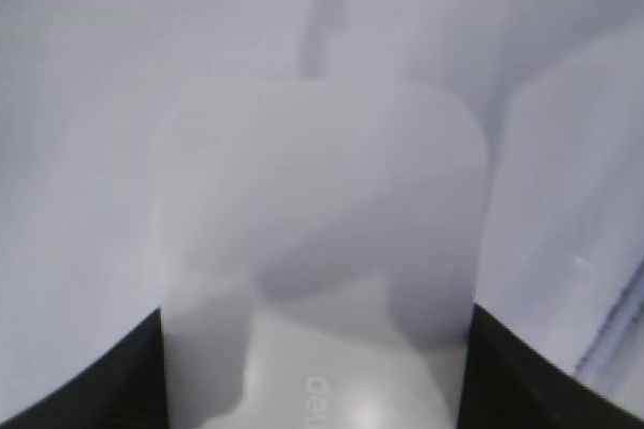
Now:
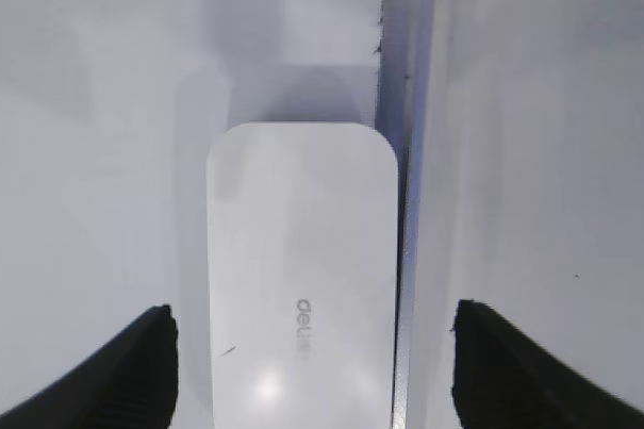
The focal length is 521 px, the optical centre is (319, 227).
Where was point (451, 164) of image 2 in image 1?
out of view
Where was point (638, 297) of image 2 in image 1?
out of view
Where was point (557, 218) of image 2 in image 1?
out of view
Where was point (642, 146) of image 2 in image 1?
out of view
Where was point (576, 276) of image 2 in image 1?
out of view
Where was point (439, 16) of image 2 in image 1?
out of view
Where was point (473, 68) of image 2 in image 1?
out of view
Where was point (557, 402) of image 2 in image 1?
on the gripper
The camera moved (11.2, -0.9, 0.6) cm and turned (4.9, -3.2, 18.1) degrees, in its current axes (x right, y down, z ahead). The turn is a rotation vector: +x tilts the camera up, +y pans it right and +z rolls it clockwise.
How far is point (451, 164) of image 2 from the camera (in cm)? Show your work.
Same point in image 1: out of view, so can't triangulate
Depth ~ 20.0 cm
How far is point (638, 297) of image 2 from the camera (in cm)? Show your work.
Same point in image 1: out of view, so can't triangulate
Depth ~ 21.6 cm
